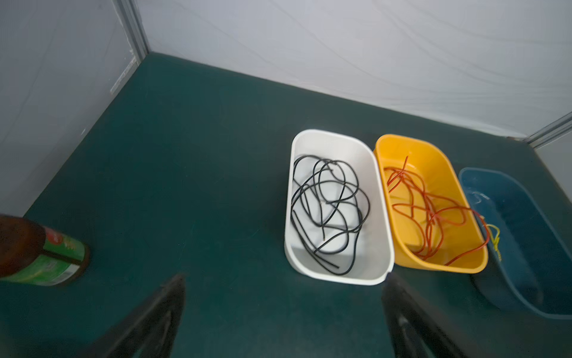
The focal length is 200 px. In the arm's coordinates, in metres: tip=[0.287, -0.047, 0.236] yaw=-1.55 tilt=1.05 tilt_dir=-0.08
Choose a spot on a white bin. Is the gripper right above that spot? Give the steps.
White bin: pixel (314, 142)
Where the gripper would land: (252, 305)
Gap right in the picture ≈ 0.102 m
Gap up in the picture ≈ 0.257 m
Picture right, in the arm's axes = (cos(yaw), sin(yaw)) = (cos(-1.55), sin(-1.55)) = (0.021, -1.000)
Picture up, in the arm's axes = (-sin(yaw), cos(yaw)) = (1.000, 0.021)
Move = gap right * picture right + gap up * picture up = 0.102 * (0.021, -1.000) + 0.257 * (1.000, 0.021) = (0.259, -0.097) m
New position = tip + move = (0.287, -0.047) + (0.259, -0.097) = (0.546, -0.144) m
Length of the move = sqrt(0.259^2 + (-0.097)^2) = 0.277 m
Lined up (within 0.02 m)? 0.277 >= 0.02, so no
